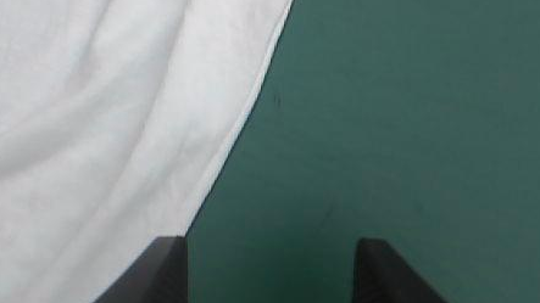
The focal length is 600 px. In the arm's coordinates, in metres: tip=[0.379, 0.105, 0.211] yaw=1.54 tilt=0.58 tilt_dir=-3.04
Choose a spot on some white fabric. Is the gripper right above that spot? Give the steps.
White fabric: pixel (82, 11)
Spot straight below the gripper: (289, 265)
Offset right in the picture ~ -0.095 m
Offset up in the picture ~ 0.110 m
Picture right, in the arm's axes = (cos(yaw), sin(yaw)) = (cos(1.54), sin(1.54)) = (0.031, 1.000)
Picture up, in the arm's axes = (-sin(yaw), cos(yaw)) = (-1.000, 0.031)
Move = offset right * picture right + offset up * picture up = -0.095 * (0.031, 1.000) + 0.110 * (-1.000, 0.031) = (-0.113, -0.092) m
New position = tip + move = (0.379, 0.105) + (-0.113, -0.092) = (0.266, 0.013) m
Length of the move = sqrt((-0.113)**2 + (-0.092)**2) = 0.146 m
Lined up (within 0.02 m)? 0.146 >= 0.02, so no
